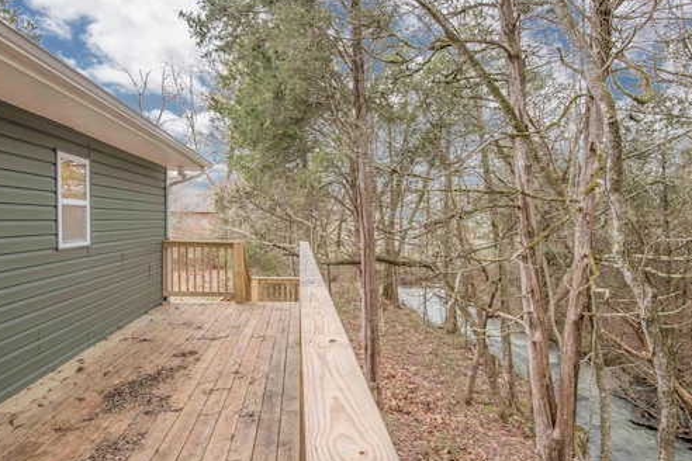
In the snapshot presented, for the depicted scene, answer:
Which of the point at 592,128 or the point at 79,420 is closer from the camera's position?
the point at 79,420

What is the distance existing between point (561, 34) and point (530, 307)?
314cm

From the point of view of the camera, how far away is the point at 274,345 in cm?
426

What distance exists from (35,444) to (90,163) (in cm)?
305

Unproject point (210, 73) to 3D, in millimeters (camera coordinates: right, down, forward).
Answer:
(-3672, -4202, 10550)

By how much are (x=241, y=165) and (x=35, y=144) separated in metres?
5.74

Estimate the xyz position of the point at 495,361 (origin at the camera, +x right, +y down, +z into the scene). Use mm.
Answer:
(3251, 2894, 8944)

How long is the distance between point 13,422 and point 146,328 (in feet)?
7.52

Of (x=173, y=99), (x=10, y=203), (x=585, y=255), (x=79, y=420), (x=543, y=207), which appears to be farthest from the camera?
(x=173, y=99)

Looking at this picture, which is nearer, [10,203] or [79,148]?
[10,203]

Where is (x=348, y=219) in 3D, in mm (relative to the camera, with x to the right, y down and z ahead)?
(19, -276, 10731)

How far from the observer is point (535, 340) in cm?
464

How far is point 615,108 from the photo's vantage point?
3.67 meters

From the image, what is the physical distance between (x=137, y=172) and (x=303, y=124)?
317 cm

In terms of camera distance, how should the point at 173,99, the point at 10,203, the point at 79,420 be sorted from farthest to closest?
the point at 173,99, the point at 10,203, the point at 79,420

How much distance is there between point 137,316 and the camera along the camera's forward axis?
5.28 meters

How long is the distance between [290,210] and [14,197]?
7.10m

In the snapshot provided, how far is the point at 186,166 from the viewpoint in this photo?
6.56 m

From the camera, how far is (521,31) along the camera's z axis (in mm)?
4964

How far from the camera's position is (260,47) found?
6.82 meters

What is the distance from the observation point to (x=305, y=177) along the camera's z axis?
7629 millimetres

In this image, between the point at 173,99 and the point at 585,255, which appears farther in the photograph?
the point at 173,99

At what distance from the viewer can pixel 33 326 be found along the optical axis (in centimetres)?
328
